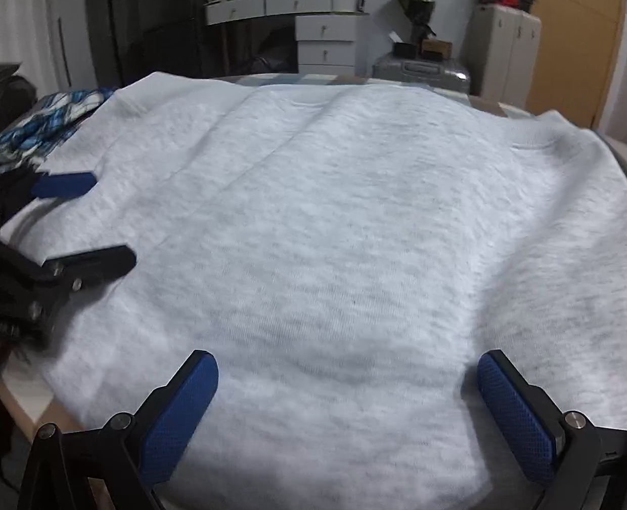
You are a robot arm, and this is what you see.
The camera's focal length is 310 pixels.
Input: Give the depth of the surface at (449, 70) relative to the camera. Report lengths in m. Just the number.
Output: 1.164
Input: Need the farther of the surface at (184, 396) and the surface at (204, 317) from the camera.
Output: surface at (204, 317)
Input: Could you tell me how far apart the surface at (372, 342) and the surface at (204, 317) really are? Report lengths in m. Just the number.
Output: 0.064
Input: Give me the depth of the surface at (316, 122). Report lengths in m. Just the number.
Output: 0.161
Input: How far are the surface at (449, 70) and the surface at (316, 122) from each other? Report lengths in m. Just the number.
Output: 1.419
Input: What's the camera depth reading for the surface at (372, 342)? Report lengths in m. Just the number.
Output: 0.101
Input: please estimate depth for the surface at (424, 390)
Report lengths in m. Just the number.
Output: 0.092
